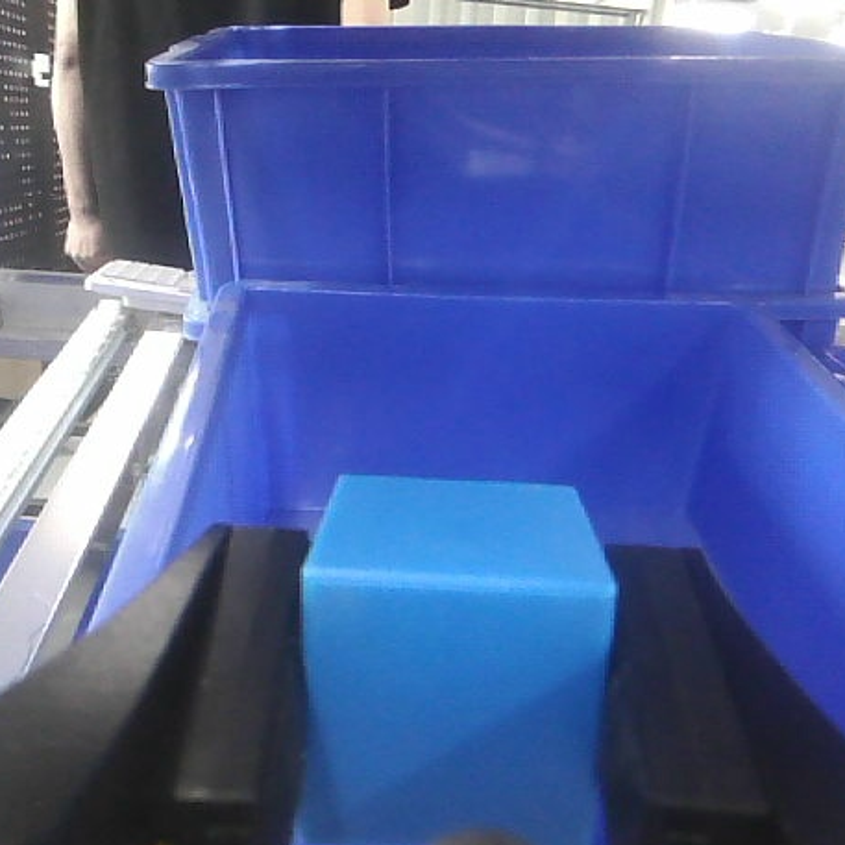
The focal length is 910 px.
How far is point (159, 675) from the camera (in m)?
0.084
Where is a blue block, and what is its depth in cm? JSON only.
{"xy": [459, 655], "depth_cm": 10.6}
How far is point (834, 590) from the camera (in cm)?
47.1
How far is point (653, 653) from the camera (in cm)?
9.5
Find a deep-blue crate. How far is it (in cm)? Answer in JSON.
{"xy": [788, 557], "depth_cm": 52.1}
